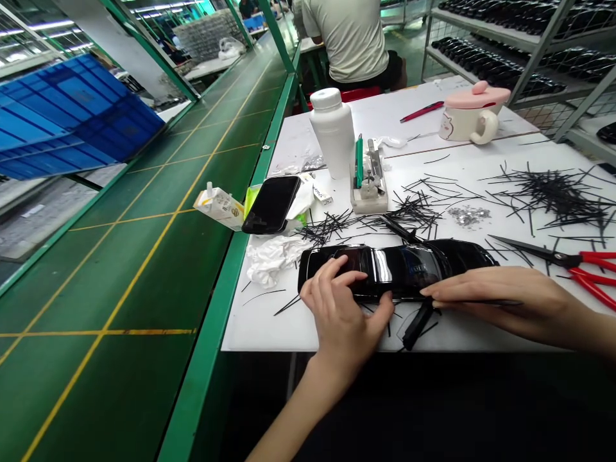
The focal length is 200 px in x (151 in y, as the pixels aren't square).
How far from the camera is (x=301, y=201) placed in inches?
14.26

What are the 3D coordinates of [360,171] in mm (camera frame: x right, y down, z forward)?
(95, -143, 359)

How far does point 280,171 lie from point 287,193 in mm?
142

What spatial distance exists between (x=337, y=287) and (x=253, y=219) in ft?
1.015

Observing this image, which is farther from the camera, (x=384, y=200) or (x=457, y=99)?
(x=457, y=99)

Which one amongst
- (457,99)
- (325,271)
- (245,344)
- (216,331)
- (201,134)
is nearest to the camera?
(325,271)

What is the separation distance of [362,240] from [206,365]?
0.318m

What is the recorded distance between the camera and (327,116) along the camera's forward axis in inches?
12.22

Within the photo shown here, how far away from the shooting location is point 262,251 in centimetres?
33.4

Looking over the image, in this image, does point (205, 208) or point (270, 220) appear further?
point (270, 220)

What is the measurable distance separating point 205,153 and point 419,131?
702 mm

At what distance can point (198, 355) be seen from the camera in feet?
1.014

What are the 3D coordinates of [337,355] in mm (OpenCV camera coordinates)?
(30, 161, 198)

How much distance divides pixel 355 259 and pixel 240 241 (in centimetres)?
25.8

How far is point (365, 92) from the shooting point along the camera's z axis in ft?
4.311

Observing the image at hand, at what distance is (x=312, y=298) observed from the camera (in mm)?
233

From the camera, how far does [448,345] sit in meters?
0.207

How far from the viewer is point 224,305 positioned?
344 mm

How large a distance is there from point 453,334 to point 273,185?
424 millimetres

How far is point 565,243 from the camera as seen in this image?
22.6cm

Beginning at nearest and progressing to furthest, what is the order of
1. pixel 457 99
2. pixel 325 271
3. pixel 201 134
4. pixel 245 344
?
pixel 325 271 < pixel 245 344 < pixel 457 99 < pixel 201 134

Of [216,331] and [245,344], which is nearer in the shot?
[245,344]

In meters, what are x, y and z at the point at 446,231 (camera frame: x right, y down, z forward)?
(0.206, 0.001, 0.284)
